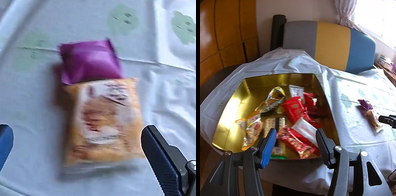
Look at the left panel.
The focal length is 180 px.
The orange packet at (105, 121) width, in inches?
2.4 inches or so.
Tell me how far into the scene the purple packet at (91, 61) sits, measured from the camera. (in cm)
It's roughly 17.5 centimeters from the lens.
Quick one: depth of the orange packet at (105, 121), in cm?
Depth: 14.8 centimeters.
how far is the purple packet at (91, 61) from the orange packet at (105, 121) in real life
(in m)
0.059 meters or so.
